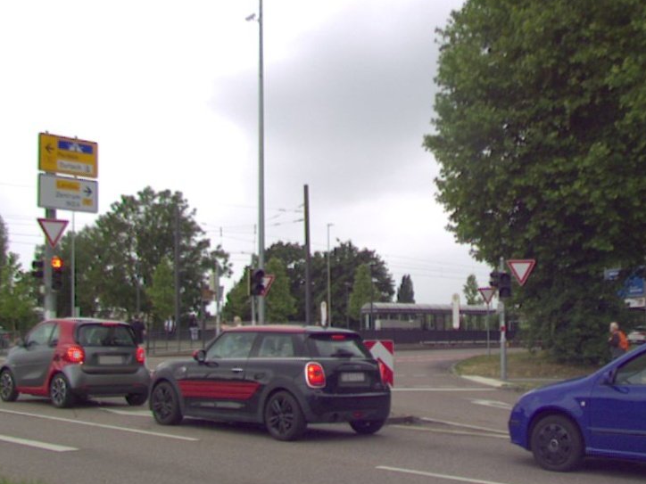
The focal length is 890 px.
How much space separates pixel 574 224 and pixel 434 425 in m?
17.8

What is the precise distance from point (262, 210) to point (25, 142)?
10034mm

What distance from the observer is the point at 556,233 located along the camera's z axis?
28408 millimetres

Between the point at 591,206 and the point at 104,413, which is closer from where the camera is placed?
the point at 104,413

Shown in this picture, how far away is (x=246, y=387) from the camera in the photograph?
1144cm

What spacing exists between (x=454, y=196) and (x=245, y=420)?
20550 millimetres

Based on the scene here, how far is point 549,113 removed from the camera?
1120 inches

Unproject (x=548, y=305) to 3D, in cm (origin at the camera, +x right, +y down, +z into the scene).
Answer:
(782, 213, 3029)

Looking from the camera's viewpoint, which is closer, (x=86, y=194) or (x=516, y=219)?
(x=86, y=194)

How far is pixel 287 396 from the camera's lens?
10.9 metres

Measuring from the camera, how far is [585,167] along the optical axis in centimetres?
2673

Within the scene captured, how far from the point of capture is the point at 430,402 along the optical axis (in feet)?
58.5

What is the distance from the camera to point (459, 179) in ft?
97.8

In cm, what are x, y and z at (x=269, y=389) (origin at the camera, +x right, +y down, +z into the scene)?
(-66, 180, 1115)

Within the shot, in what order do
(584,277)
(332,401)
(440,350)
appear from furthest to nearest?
(440,350)
(584,277)
(332,401)

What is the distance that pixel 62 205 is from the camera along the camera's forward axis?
23489mm

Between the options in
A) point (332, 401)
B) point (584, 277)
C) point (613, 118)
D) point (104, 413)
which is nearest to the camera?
point (332, 401)

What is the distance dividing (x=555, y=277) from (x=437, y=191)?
19.8 ft

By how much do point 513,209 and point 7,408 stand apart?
19159mm

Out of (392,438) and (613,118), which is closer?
(392,438)

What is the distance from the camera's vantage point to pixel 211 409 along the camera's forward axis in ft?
39.5

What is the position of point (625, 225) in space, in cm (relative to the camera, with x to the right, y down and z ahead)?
(990, -53, 2853)

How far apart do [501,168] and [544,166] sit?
1.40m
